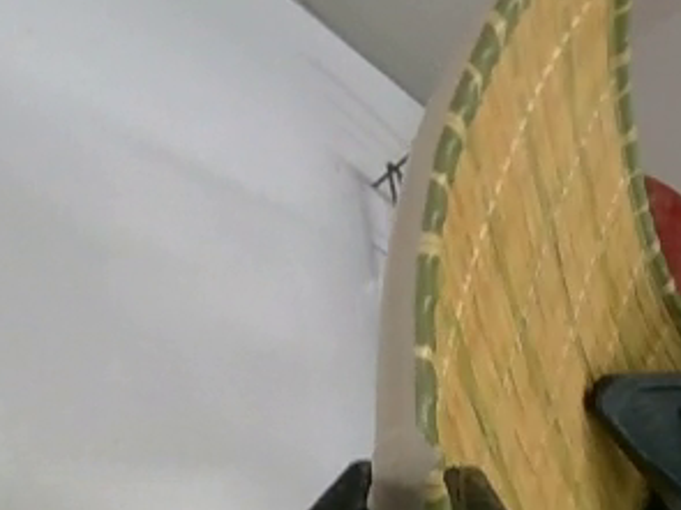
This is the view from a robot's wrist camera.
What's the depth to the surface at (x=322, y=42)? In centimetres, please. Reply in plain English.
The surface at (x=322, y=42) sits about 76.1 centimeters away.
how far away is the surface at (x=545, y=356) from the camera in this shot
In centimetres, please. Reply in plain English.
Looks like 22.2 centimeters.
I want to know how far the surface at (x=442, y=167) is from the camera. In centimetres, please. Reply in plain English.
Close to 16.0 centimeters.
